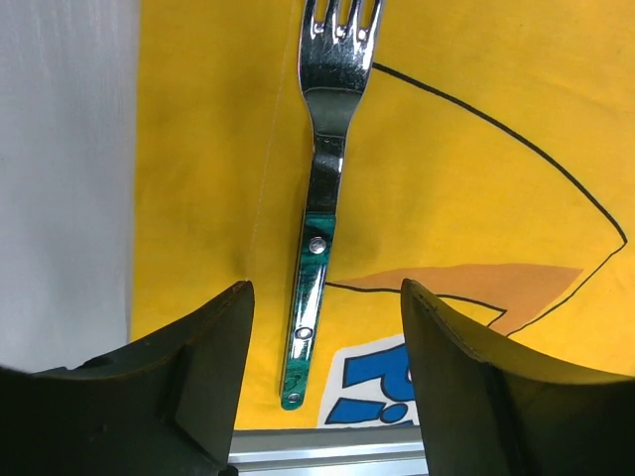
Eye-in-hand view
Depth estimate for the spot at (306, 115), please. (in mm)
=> 129 millimeters
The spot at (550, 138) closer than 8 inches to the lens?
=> Yes
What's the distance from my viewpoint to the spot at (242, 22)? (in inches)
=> 4.4 inches
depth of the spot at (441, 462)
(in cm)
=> 9.5 centimeters
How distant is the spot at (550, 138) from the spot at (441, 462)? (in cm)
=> 12.5 centimeters
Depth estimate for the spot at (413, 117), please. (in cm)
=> 13.6 centimeters
